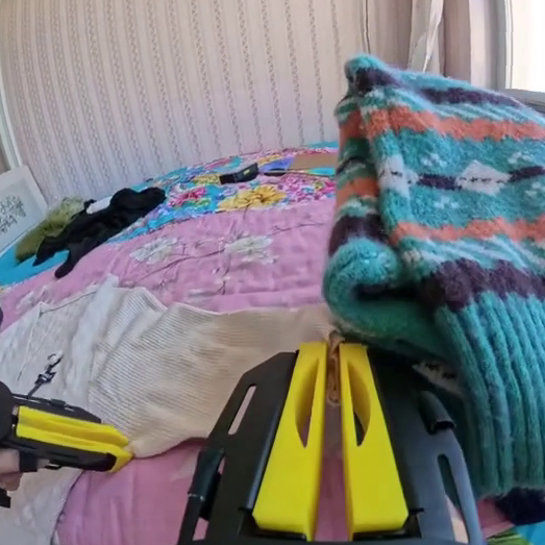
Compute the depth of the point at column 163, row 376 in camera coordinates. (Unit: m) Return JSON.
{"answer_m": 0.340}
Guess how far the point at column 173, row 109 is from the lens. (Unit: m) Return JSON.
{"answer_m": 1.650}
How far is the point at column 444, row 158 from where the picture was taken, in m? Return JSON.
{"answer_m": 0.166}
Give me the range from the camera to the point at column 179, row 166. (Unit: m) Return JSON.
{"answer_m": 1.813}
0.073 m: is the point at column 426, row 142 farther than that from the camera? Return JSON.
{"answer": true}
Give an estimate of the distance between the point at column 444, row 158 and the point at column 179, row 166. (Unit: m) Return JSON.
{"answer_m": 1.885}
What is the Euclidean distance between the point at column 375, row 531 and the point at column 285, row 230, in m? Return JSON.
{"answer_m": 0.625}
